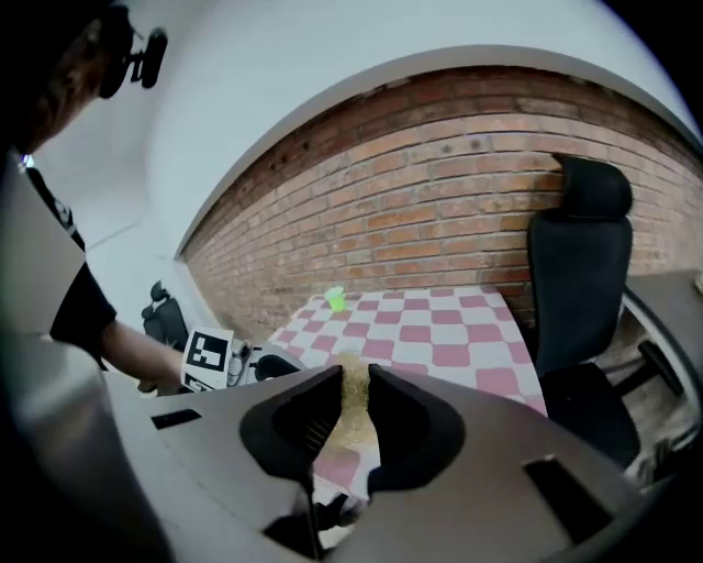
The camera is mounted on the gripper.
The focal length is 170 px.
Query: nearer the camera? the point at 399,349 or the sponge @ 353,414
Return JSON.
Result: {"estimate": "sponge @ 353,414"}
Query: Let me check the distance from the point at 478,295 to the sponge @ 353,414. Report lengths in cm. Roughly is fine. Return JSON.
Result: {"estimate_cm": 56}
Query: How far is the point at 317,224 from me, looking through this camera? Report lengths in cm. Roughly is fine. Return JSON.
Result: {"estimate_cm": 66}
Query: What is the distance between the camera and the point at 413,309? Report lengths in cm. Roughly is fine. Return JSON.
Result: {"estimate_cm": 53}
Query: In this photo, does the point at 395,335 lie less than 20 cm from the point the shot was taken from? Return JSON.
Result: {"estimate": false}
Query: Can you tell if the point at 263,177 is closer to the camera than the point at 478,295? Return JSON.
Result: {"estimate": false}
